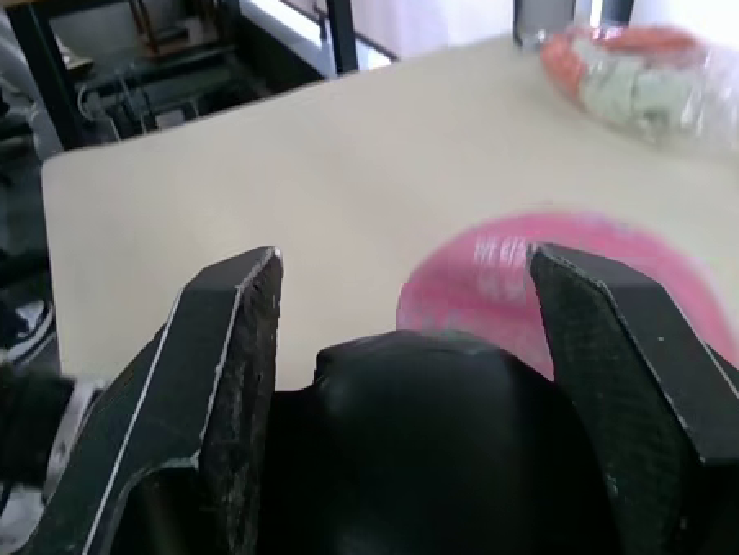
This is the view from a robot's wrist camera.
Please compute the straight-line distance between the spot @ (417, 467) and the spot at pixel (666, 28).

77.3 cm

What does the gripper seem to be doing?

Working with objects on a table, though the exact task is unclear.

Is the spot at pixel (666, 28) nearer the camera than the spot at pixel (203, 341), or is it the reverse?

the spot at pixel (203, 341)

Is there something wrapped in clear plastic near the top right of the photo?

Yes, there is.

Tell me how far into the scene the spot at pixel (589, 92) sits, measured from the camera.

67.2 cm

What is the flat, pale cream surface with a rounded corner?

It is a tabletop.

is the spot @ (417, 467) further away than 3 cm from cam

yes

